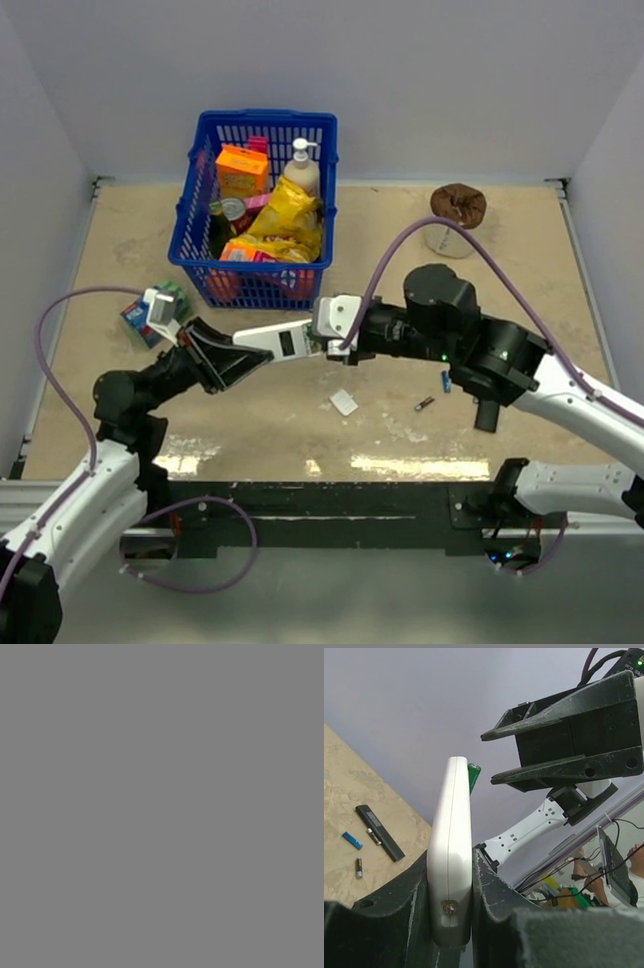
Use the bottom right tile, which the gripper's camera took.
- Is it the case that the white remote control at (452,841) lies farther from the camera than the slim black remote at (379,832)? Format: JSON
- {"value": false}
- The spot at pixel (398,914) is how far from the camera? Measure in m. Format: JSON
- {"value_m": 0.060}
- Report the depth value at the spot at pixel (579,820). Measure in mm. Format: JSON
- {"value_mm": 588}
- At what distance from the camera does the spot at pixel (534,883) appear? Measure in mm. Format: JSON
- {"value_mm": 893}
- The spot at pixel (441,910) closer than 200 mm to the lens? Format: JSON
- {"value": true}
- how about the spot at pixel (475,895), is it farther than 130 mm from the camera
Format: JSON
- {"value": false}
